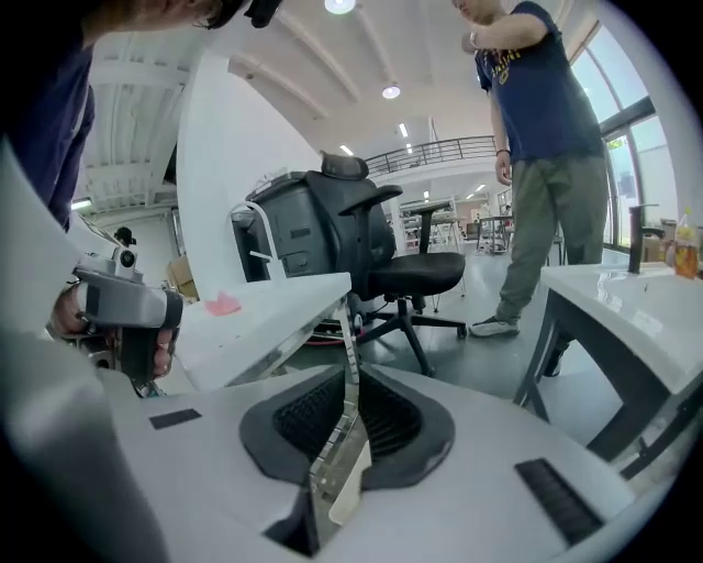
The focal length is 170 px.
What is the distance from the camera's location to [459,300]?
1.201m

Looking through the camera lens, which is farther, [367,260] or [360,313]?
[360,313]

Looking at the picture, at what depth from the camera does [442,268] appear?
1.797 ft

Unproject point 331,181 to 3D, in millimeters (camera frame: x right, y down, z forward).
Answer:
(-114, -534, 785)

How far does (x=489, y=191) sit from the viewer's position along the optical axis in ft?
13.467

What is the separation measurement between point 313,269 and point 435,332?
776 mm

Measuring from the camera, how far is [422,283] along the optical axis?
1.599 ft

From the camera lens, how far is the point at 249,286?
2.466ft

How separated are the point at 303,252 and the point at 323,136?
593.9 cm

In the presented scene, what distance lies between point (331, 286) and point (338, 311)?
12.5 cm

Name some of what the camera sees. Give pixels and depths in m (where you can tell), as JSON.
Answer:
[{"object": "black office chair", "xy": [361, 238], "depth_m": 0.533}, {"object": "standing person", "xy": [537, 165]}, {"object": "pink towel", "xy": [223, 304], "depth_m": 0.638}]

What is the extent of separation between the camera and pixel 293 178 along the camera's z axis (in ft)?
2.376

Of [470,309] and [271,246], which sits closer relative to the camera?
[271,246]

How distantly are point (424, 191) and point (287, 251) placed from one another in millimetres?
5681

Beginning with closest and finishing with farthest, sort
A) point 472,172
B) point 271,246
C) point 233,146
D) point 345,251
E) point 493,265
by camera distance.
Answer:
1. point 271,246
2. point 345,251
3. point 233,146
4. point 493,265
5. point 472,172

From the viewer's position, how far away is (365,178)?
3.147 feet

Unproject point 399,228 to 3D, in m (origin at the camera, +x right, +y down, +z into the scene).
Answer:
(1.423, -1.725, 4.872)

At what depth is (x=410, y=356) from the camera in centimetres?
75.2
